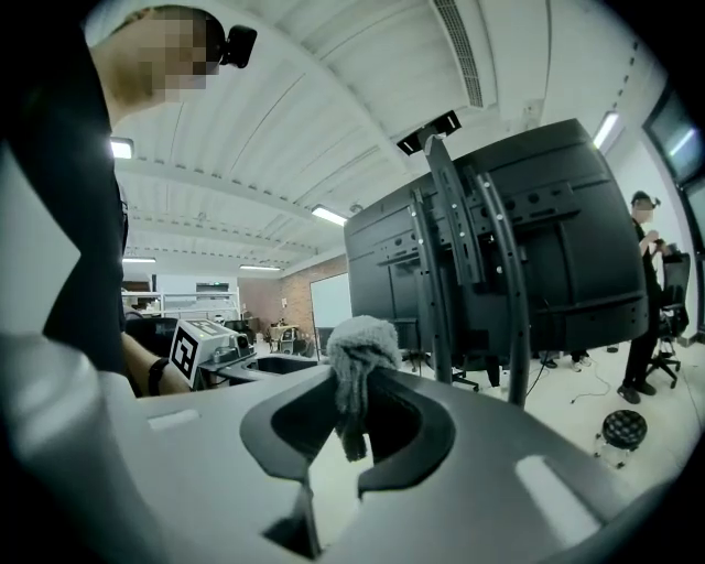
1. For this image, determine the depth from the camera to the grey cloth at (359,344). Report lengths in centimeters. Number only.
9.3
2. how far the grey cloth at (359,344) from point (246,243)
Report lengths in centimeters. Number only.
414.2
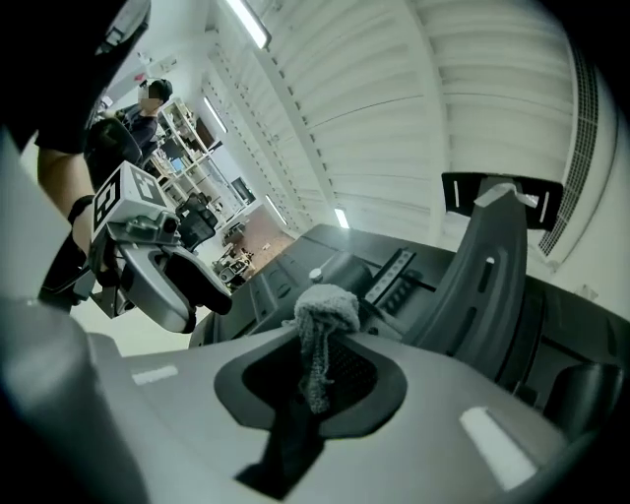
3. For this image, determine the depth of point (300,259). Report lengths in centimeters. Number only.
46.9
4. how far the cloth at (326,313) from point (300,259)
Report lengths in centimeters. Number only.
38.0
